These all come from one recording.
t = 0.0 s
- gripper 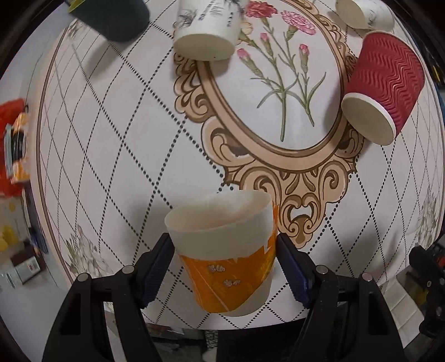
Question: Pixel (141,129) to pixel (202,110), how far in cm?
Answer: 6.5 cm

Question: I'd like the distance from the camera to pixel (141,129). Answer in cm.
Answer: 14.9 cm

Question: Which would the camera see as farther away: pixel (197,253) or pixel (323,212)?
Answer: pixel (323,212)

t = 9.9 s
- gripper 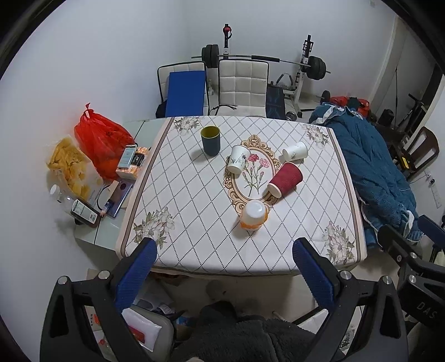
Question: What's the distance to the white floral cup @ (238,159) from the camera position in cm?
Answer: 56.8 cm

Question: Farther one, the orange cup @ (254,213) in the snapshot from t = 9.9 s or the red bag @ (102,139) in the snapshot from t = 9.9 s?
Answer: the red bag

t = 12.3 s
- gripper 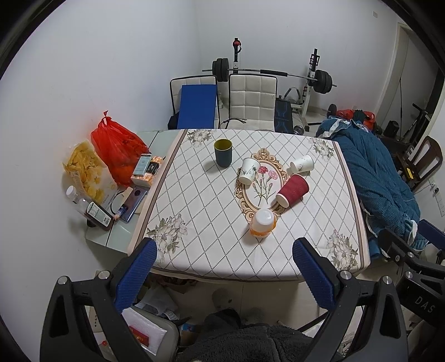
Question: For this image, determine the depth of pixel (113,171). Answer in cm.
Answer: 61.7 cm

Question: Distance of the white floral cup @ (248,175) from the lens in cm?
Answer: 60.2 cm

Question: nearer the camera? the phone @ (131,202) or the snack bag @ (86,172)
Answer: the snack bag

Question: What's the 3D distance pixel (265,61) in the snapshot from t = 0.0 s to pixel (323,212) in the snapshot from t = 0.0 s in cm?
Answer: 16.1 cm

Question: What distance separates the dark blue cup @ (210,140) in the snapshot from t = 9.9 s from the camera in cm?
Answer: 57.6 cm

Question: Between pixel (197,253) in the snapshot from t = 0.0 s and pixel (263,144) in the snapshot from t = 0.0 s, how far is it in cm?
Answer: 10.6 cm

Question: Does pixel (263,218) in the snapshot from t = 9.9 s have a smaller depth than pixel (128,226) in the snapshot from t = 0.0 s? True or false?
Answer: false

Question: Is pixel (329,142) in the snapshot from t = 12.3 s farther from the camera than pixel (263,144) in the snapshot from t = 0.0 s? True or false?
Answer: true

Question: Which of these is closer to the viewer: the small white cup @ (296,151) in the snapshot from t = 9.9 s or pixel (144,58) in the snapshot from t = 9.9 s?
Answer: the small white cup @ (296,151) in the snapshot from t = 9.9 s

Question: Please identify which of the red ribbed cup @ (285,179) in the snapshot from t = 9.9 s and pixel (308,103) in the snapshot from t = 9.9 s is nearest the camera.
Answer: the red ribbed cup @ (285,179) in the snapshot from t = 9.9 s

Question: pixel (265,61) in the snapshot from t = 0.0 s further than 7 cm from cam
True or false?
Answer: true

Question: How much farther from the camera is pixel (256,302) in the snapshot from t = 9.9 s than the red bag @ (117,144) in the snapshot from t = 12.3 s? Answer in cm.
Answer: 33.4 cm

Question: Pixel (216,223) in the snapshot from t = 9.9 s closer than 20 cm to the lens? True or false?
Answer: false

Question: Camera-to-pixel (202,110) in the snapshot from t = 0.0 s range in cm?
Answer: 14.2 cm

